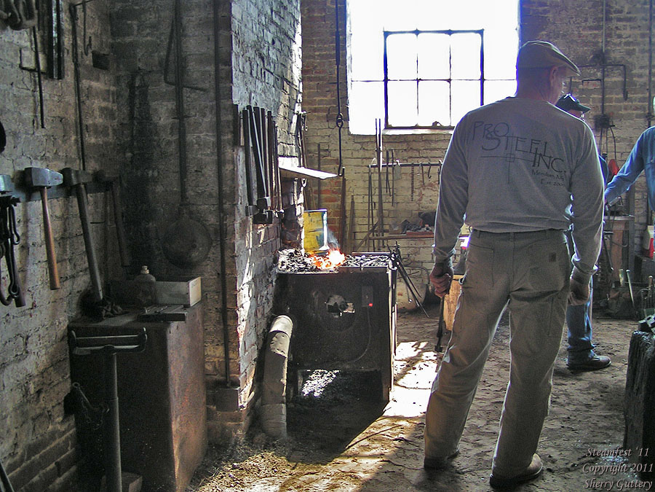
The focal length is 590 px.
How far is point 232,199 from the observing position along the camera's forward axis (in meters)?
3.41

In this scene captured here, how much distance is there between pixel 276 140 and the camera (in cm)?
414

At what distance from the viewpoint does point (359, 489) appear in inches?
122

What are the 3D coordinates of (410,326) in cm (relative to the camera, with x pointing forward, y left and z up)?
(651, -90, -88)

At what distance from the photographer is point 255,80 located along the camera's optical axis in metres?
3.84

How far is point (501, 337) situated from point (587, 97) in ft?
11.6

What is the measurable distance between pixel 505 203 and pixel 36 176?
210 cm

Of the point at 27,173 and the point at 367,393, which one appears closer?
the point at 27,173

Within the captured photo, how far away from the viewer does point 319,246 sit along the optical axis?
491 centimetres

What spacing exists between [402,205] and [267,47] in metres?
3.88

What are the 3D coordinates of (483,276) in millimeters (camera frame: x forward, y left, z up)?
(2795, -734, -144)

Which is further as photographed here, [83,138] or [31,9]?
[83,138]

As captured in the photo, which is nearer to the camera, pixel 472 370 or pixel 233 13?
pixel 472 370

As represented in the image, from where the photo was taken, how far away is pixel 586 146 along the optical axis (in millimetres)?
2750

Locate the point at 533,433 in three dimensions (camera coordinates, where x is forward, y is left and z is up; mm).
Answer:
(2865, -994, -901)

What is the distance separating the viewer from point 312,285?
14.3ft

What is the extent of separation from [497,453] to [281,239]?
2.47 m

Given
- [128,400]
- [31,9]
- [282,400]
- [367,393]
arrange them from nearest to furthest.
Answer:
[31,9] < [128,400] < [282,400] < [367,393]

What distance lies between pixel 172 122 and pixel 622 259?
5738 mm

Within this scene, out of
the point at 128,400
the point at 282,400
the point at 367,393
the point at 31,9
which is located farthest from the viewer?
the point at 367,393

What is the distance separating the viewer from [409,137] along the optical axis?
24.9ft

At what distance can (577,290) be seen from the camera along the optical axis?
2.78 meters

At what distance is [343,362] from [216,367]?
3.80ft
